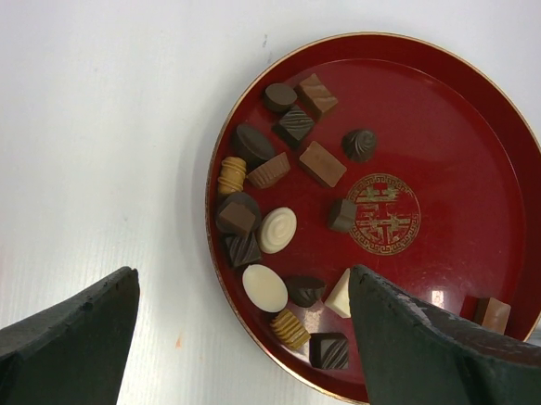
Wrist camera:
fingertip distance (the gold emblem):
8.7 inches
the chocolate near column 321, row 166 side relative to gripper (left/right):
right
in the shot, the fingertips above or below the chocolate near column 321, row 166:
below
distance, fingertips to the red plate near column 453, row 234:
10.6 inches
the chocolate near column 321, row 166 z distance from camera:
12.5 inches
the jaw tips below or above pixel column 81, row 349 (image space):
above
